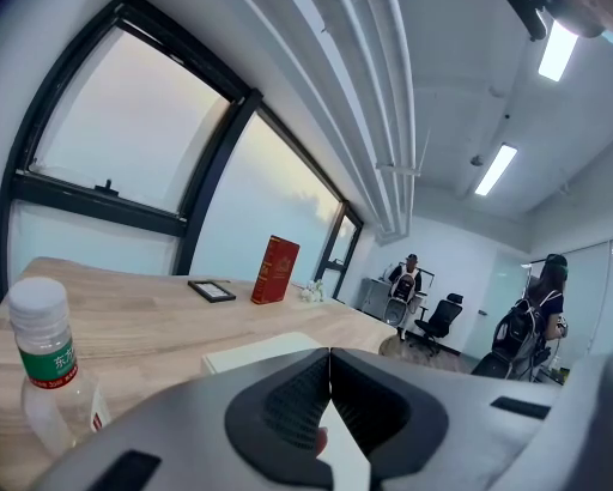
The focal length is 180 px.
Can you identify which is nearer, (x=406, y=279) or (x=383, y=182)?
(x=383, y=182)

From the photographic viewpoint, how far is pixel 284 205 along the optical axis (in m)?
1.54

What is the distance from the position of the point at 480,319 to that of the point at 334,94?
13.061 ft

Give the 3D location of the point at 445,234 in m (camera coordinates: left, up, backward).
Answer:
(-2.716, 0.271, -2.963)

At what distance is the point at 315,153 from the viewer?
1.45 metres

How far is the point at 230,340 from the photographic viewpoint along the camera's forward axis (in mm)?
390

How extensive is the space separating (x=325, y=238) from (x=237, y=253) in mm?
1234

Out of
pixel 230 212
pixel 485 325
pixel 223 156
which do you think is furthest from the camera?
pixel 485 325

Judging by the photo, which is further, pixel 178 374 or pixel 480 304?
pixel 480 304

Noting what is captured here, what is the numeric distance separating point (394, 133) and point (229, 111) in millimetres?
1123

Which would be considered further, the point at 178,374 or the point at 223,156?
the point at 223,156

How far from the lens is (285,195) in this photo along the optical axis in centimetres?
151.6

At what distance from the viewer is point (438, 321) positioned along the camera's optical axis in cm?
247.0

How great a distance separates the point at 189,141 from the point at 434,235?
12.703 ft

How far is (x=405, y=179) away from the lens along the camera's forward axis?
5.253ft

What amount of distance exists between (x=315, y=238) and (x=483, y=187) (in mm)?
2554

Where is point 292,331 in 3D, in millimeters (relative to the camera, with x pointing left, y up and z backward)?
(48, -272, -544)

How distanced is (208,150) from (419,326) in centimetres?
353.7

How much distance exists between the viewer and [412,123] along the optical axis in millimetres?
956

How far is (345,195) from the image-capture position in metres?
2.12

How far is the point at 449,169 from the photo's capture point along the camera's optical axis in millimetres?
2500

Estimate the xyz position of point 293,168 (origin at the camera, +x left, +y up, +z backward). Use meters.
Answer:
(0.113, 0.651, -1.490)

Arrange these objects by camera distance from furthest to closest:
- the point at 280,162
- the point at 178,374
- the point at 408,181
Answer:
the point at 408,181
the point at 280,162
the point at 178,374
